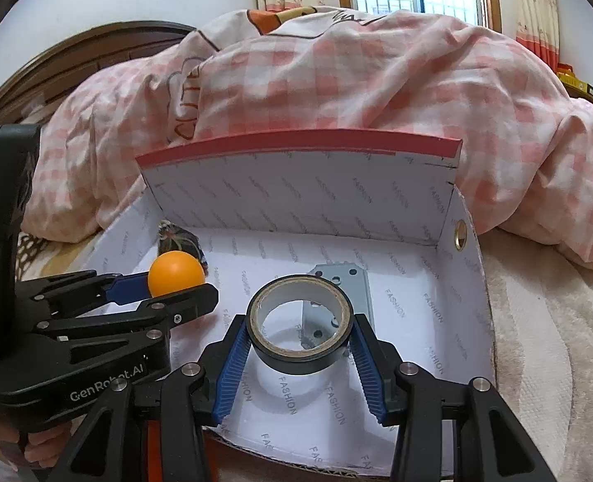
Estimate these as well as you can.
ok so the box seen at <297, 184> and the black tape roll seen at <300, 329>, which one is further away from the camera in this shot
Answer: The box
camera distance: pixel <394, 251> less than pixel <124, 133>?
Answer: Yes
Report the point-to-point distance between the black tape roll seen at <300, 329> and pixel <124, 133>. (in cm) No need to be exact.
Answer: 27 cm
From the camera's point of view, is pixel <175, 124> or pixel <283, 141> farther away?
Answer: Pixel <175, 124>
Has pixel <125, 260> got more than 30 cm of space between it and the camera?
Answer: No
is pixel <440, 424> behind pixel <308, 106> depth-wise
Answer: No
